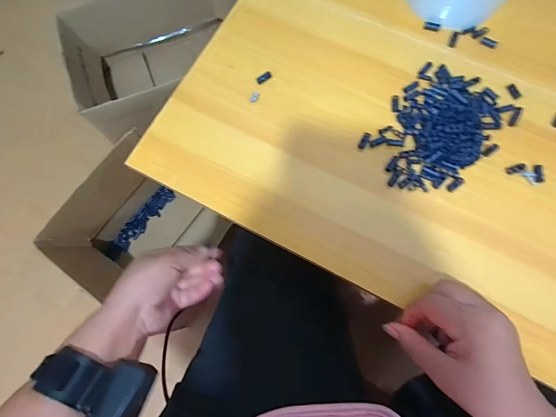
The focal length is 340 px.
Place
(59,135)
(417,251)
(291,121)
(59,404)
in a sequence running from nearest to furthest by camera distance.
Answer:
(59,404), (417,251), (291,121), (59,135)

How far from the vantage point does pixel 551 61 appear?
392mm

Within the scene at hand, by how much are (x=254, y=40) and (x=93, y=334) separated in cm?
36.4

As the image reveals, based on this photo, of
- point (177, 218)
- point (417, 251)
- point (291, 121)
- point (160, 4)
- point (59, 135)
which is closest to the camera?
point (417, 251)

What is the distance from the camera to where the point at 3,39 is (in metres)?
1.010

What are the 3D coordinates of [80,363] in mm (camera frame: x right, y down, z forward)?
(-163, 128, 281)

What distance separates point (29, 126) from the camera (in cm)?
105.6

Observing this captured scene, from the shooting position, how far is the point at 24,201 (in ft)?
3.436

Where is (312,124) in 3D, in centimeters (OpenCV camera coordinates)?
(3.9, -9.5, 38.5)

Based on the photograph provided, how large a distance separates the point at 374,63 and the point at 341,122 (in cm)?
9.3

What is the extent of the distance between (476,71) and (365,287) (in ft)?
0.915

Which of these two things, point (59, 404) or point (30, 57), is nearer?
point (59, 404)

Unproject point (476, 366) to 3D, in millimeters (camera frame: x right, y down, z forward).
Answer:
(150, 120, 258)

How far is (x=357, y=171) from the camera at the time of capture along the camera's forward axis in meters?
0.370

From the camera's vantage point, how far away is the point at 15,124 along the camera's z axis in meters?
1.044

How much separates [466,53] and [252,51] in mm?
251

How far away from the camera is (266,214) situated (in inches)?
14.10

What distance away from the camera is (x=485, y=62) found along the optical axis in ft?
1.291

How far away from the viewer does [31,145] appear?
1066 mm

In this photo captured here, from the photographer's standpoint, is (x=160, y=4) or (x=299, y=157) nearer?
(x=299, y=157)

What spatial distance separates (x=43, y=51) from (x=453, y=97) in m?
1.157

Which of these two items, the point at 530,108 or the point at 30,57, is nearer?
the point at 530,108

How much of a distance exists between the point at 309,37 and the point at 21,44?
103.0cm
